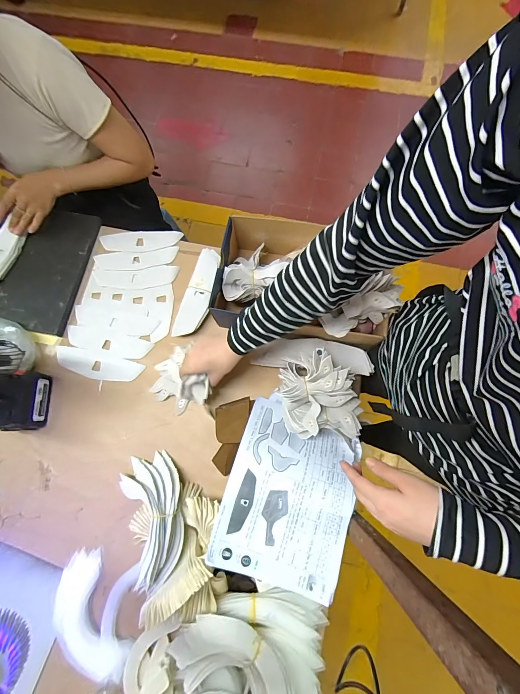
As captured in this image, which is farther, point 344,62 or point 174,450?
point 344,62

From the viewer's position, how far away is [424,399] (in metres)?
0.397

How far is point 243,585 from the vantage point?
53.2cm

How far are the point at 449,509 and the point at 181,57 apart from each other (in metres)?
2.621

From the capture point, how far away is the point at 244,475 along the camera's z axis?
534mm

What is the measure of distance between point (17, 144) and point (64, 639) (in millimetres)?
932

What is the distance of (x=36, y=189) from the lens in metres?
0.659

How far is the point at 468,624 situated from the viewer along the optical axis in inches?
9.59

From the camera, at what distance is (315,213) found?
1.568m

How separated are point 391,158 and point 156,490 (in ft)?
1.928

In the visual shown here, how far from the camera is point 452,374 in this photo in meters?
0.364

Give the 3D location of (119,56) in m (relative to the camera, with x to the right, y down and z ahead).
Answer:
(-0.871, -1.799, 1.899)

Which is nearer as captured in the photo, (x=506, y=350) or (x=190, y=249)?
(x=506, y=350)

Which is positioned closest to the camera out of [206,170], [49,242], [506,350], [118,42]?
[506,350]

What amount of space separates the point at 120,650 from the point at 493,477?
63.7 cm

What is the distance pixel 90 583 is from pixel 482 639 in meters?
0.603

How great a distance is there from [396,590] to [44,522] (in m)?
0.614

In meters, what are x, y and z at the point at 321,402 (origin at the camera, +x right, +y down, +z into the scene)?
(0.115, 0.103, 0.570)

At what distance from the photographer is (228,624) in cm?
44.9

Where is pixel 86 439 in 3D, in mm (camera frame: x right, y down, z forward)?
(-349, 187, 618)

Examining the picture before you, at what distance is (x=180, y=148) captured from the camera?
1.730 m

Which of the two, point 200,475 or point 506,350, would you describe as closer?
point 506,350

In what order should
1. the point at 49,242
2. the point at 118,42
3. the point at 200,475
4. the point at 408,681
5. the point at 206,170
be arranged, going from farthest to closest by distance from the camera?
the point at 118,42 → the point at 206,170 → the point at 408,681 → the point at 49,242 → the point at 200,475
